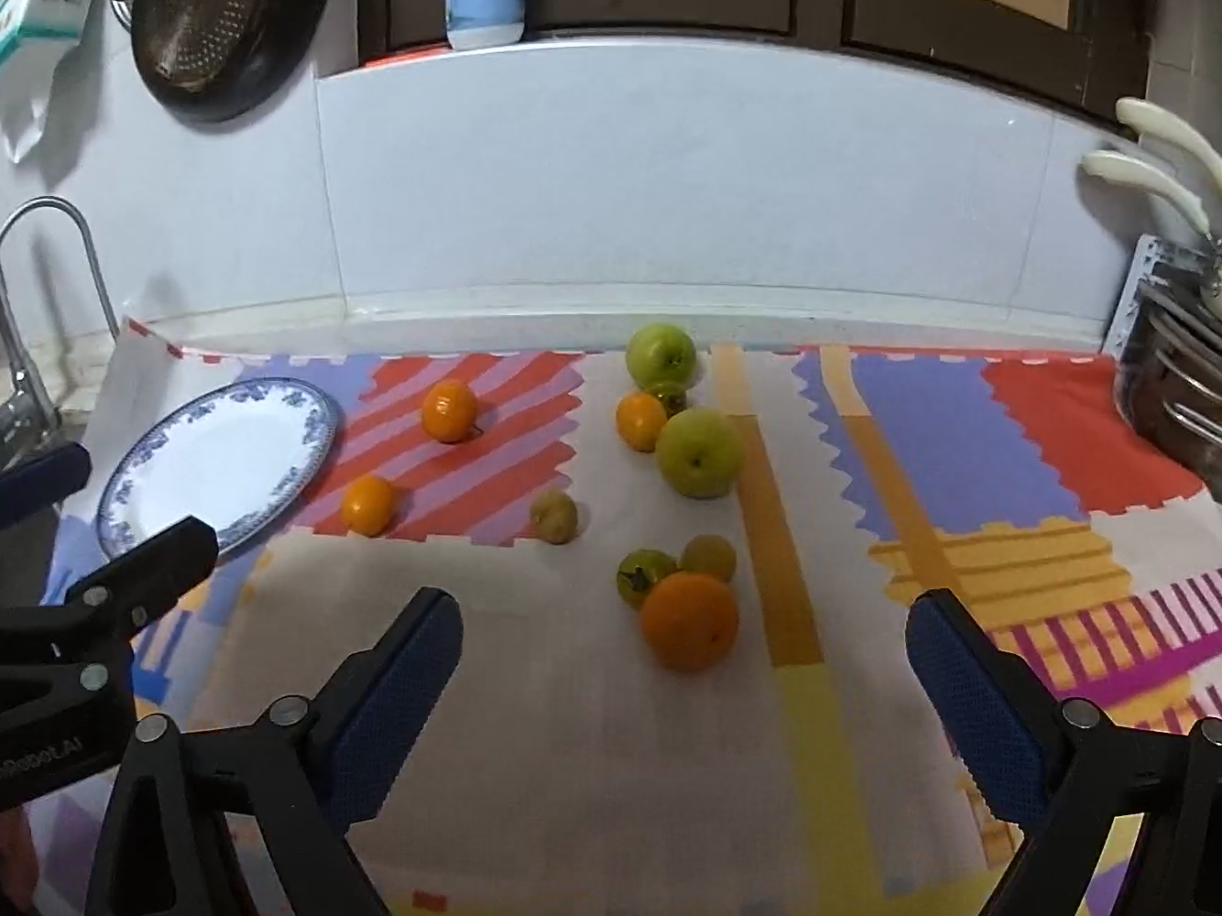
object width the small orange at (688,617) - 4.0 centimetres
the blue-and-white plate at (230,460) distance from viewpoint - 31.4 centimetres
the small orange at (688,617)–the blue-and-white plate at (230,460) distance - 35.0 centimetres
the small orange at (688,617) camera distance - 21.6 centimetres
